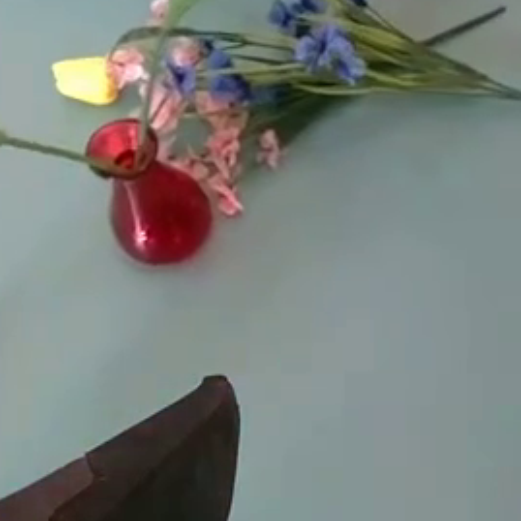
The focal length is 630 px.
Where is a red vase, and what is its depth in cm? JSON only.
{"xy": [157, 212], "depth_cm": 40.4}
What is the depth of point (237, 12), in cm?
53.8
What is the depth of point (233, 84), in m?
0.440
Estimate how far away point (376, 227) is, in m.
0.455
